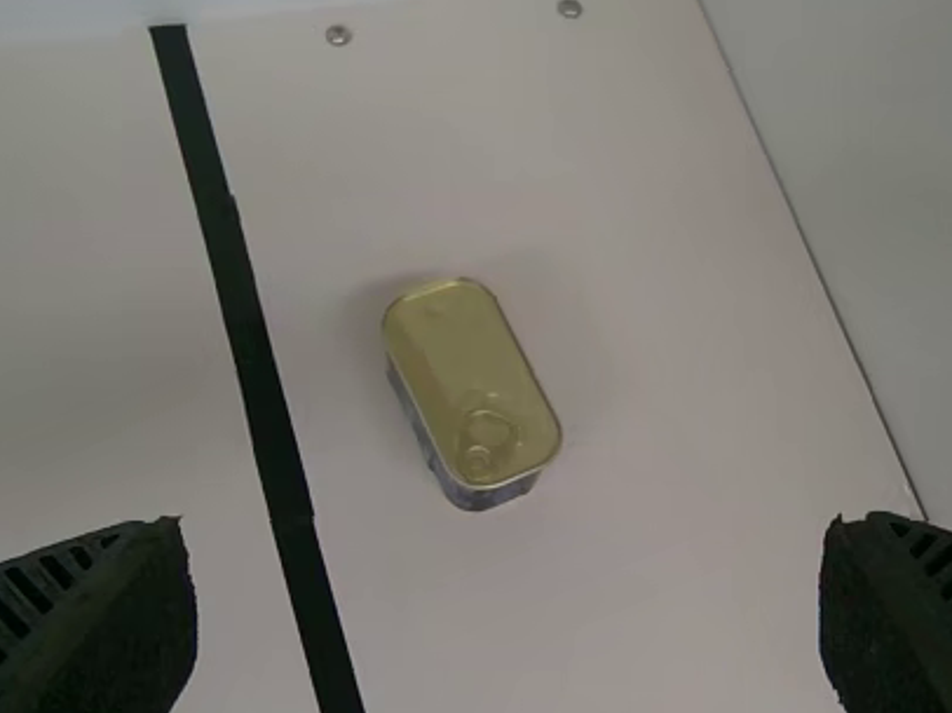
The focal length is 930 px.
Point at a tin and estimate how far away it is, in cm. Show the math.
Position in the image: (472, 390)
Edge pixels: (411, 418), (526, 361)
Size in pixels = √((526 − 411)² + (418 − 361)²) = 128 px
Actual size ≈ 5.9 cm
Depth = focal length × actual size / size in pixels = 930 × 5.9 / 128 = 42.9 cm
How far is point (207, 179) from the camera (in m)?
0.473
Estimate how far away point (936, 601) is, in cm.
9.3
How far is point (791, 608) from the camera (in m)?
0.457
